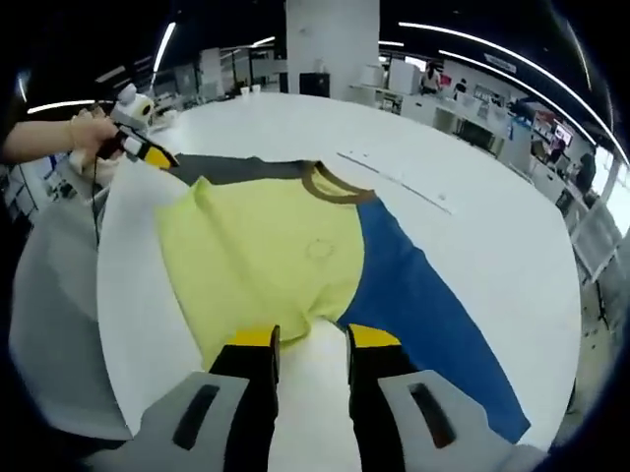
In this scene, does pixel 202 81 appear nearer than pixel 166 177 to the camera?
No

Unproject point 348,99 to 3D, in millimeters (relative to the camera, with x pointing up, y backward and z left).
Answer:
(1924, -2466, -521)

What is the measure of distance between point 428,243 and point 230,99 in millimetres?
1704

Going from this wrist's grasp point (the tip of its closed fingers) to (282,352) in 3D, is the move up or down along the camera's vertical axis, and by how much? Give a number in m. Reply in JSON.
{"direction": "down", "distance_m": 0.053}

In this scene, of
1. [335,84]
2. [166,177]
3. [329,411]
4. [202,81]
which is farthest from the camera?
[202,81]

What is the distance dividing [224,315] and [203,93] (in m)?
6.027

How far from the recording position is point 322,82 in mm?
2175

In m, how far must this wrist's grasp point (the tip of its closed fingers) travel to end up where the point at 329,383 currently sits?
0.081

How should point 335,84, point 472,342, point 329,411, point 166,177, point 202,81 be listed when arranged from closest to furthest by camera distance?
point 329,411 < point 472,342 < point 166,177 < point 335,84 < point 202,81

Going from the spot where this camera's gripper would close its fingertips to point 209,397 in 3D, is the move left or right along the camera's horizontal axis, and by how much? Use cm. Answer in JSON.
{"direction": "left", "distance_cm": 4.6}

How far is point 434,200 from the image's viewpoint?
0.337 metres

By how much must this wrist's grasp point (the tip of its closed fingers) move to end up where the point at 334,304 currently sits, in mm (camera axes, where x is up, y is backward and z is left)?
(-14, -73, -11)

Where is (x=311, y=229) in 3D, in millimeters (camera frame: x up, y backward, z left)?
(8, -279, 1)

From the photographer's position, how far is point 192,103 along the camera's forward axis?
3.983m

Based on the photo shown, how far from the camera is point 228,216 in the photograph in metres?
0.300

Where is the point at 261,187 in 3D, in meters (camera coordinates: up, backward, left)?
(0.085, -0.354, 0.089)

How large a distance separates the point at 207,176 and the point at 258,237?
0.784 feet

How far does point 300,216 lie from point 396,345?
239mm

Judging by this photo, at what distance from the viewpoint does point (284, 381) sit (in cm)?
15.3

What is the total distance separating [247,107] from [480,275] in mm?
1186

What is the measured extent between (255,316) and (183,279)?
110 millimetres

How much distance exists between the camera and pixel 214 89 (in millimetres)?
4062

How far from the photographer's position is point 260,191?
0.345m

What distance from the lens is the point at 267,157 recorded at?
0.447 meters

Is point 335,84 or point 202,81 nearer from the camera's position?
point 335,84

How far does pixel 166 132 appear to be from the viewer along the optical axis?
814 millimetres

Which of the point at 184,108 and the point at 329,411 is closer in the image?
the point at 329,411
